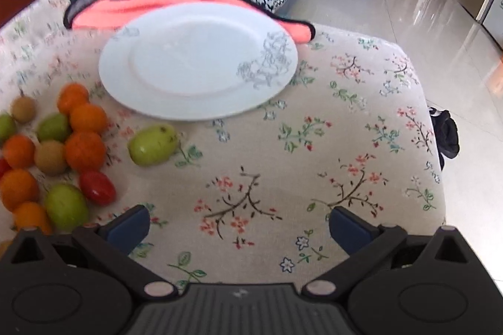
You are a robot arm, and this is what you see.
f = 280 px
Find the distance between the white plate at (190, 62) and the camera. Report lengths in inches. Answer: 10.6 in
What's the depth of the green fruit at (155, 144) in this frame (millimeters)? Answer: 181 mm
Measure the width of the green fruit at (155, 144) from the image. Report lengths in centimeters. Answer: 2.5 cm
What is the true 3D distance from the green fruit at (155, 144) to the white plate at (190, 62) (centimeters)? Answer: 12.1 cm
